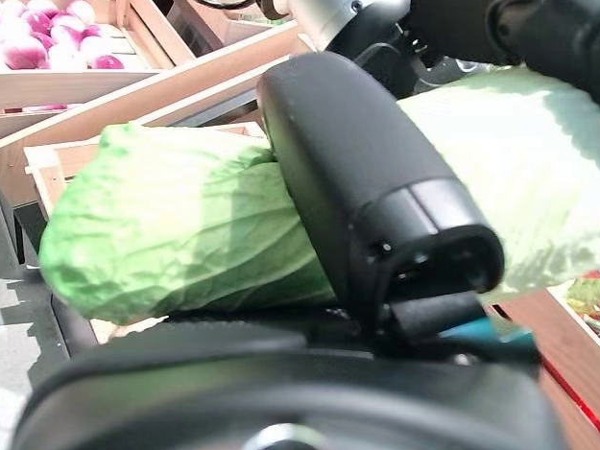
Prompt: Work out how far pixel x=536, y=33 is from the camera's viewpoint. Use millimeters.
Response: 98 millimeters.

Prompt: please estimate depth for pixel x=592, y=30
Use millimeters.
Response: 85 millimeters.

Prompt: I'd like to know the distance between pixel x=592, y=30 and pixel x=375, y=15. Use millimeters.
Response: 105 millimeters.

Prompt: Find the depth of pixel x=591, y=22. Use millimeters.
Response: 85 millimeters.

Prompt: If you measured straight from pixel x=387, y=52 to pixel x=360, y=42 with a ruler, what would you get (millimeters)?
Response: 17 millimeters.

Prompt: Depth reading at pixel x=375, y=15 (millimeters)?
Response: 160 millimeters.

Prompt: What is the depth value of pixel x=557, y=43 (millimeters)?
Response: 93 millimeters.

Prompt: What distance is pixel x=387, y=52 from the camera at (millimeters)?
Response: 158 millimeters.

